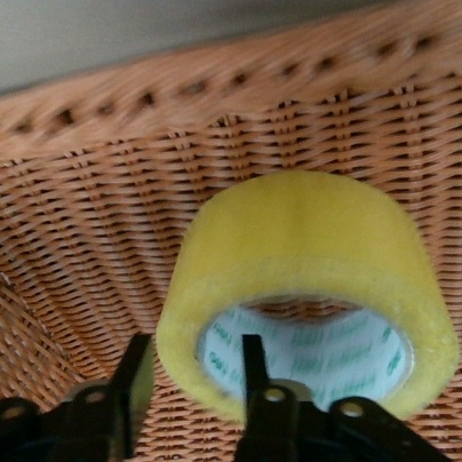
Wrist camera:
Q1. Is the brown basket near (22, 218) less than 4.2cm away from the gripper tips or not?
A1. No

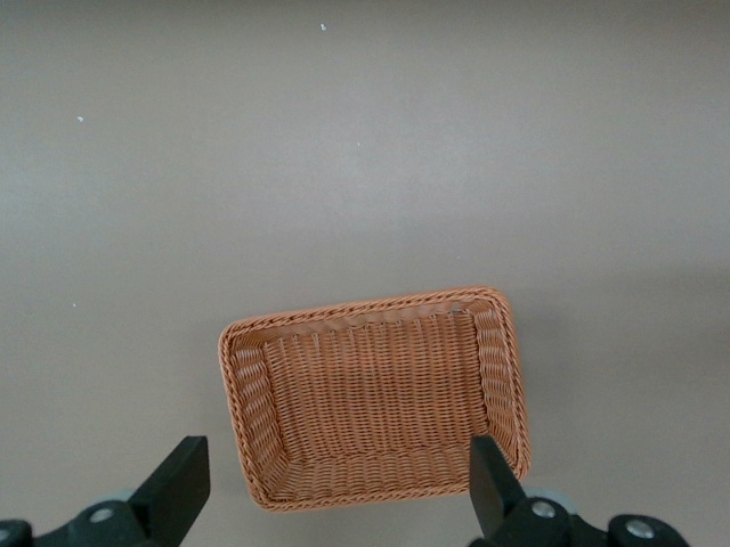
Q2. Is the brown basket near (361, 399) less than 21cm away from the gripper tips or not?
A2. No

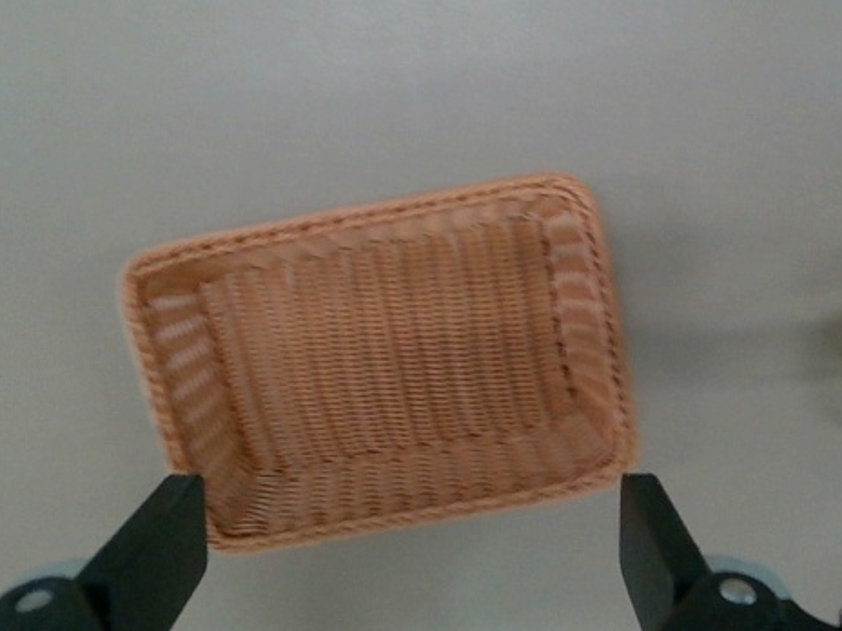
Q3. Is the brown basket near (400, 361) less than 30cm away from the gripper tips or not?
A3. No

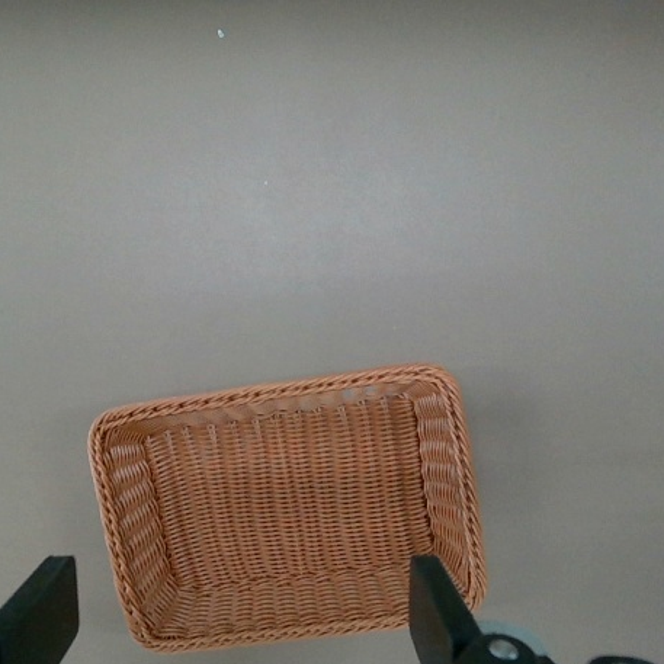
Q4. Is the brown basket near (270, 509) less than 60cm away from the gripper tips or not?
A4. Yes

